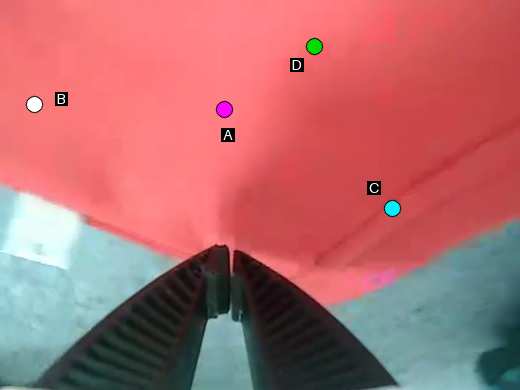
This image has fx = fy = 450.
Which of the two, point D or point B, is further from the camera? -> Point B.
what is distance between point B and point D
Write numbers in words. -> Nine centimetres.
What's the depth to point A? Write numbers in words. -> Fourteen centimetres.
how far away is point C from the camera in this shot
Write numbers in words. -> Fifteen centimetres.
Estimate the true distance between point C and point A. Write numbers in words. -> Six centimetres.
